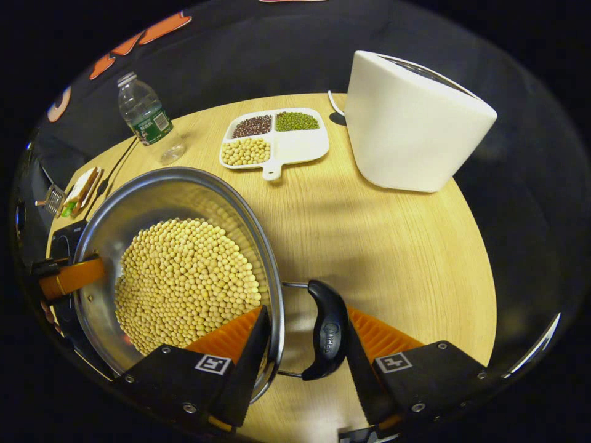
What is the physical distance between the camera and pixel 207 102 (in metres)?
0.41

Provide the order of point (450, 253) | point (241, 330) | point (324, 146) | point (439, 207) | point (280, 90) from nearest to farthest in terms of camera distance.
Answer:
point (241, 330), point (450, 253), point (439, 207), point (324, 146), point (280, 90)

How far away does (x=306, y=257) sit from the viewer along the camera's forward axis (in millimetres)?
186

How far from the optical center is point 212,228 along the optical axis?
7.69 inches

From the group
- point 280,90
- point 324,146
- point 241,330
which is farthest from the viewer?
point 280,90

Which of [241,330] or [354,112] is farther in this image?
[354,112]

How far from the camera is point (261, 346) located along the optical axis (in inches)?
3.88

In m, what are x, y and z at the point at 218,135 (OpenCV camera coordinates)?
(-0.144, -0.181, 0.314)

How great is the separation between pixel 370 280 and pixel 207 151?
0.32 m

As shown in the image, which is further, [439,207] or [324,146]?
[324,146]

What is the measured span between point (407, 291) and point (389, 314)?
1.21 inches

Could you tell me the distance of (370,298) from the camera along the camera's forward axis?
6.29 inches

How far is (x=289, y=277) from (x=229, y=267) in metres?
0.06

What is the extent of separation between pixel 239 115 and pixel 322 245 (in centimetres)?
35.5

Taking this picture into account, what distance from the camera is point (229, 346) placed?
83 millimetres

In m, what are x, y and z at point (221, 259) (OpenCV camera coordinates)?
(-0.073, 0.042, 0.181)

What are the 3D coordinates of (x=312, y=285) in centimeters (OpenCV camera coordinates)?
(1.1, 4.7, 12.3)

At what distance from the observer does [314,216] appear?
208 millimetres

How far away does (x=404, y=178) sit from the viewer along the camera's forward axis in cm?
18.7

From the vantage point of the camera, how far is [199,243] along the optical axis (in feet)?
0.62

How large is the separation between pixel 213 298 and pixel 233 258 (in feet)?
0.16

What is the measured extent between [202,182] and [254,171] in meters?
0.11

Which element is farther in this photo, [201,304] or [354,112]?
[354,112]
